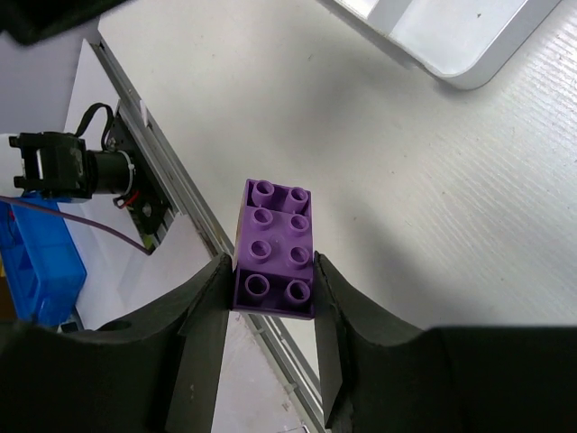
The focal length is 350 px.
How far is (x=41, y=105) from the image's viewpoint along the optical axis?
2.240 feet

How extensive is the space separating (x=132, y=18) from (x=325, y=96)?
15.55 inches

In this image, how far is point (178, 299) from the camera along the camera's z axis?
0.304 feet

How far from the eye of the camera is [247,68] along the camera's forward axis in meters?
0.36

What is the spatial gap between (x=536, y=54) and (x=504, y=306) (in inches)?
5.88

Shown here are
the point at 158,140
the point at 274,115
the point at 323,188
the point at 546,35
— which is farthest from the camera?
the point at 158,140

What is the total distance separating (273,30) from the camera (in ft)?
1.09

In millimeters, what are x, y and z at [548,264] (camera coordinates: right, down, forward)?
(150, 25, 202)

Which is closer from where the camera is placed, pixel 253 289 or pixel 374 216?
pixel 253 289

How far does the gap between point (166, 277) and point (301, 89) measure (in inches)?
12.71

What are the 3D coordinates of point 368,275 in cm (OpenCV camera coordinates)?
(6.3, 4.3, 28.2)

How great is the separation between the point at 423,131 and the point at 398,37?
70 millimetres

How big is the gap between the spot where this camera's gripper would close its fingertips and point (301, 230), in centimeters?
1.8

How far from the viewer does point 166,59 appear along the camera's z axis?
0.46m

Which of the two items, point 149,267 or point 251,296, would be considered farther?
point 149,267

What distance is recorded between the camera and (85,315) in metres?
0.76

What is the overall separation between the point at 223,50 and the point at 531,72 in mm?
297

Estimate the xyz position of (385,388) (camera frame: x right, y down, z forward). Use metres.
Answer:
(0.014, 0.024, 0.051)

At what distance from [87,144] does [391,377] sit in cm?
73.7

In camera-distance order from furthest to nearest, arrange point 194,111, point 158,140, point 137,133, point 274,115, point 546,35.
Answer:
point 137,133 > point 158,140 > point 194,111 > point 274,115 > point 546,35

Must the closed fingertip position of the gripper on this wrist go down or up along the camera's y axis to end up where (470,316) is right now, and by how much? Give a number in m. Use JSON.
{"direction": "down", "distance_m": 0.046}

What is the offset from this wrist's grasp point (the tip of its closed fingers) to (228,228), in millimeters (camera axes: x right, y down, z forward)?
(-61, -9, 249)

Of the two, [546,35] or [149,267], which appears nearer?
[546,35]

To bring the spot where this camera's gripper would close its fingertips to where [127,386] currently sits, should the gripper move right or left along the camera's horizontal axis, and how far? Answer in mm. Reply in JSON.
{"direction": "left", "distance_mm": 19}

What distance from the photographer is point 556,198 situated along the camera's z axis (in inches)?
7.76

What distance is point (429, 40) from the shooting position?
0.770 ft

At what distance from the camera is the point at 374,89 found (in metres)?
0.27
